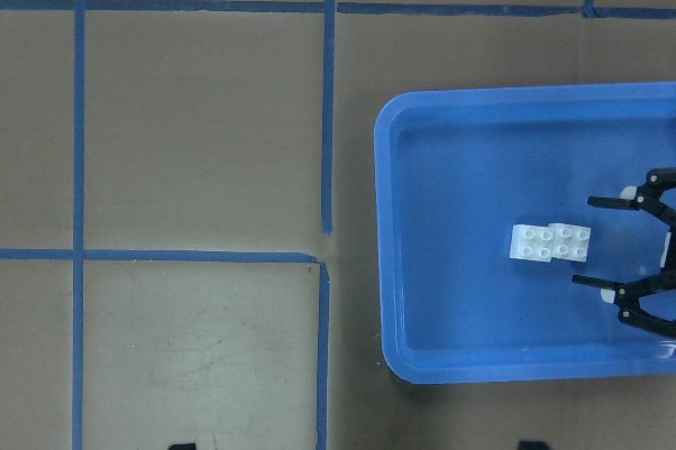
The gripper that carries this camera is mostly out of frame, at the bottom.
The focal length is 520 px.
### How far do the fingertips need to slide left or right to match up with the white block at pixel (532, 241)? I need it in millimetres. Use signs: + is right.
+185

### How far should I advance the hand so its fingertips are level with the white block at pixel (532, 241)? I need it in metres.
0.326

